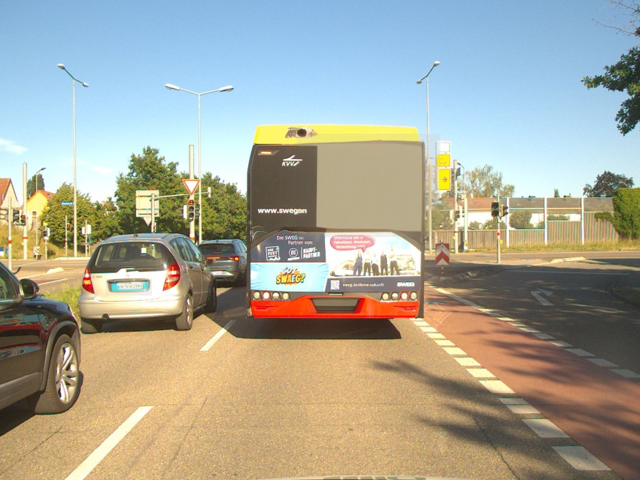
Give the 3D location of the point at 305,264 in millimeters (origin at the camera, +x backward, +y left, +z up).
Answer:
(-9047, 212, -328)

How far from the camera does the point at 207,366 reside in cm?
770

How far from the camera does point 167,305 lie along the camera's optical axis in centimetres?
1040

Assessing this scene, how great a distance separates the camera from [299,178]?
901cm

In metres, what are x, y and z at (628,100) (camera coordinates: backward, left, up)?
(-14.42, -7.00, 3.03)

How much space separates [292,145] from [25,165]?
40701 mm

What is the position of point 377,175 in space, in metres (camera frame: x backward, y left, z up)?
(-9.04, -0.80, 0.86)

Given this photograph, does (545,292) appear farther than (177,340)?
Yes

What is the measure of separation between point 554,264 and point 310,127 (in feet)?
81.4

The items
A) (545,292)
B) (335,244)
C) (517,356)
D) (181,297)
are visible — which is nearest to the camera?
(517,356)

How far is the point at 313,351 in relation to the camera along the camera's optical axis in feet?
28.5

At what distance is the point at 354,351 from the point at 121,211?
76.2m

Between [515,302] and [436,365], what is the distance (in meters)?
8.33

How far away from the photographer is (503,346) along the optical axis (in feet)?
29.6

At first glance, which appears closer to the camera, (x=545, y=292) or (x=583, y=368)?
(x=583, y=368)

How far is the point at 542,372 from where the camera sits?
24.4 ft

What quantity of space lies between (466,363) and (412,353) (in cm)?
91

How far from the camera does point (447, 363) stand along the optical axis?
794 centimetres

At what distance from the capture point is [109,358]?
8.66 meters

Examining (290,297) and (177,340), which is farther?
(177,340)

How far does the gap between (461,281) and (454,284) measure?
1796 millimetres

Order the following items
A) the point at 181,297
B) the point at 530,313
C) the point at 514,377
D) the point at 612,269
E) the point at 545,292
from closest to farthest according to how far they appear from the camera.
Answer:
the point at 514,377
the point at 181,297
the point at 530,313
the point at 545,292
the point at 612,269

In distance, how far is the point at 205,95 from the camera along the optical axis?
109ft
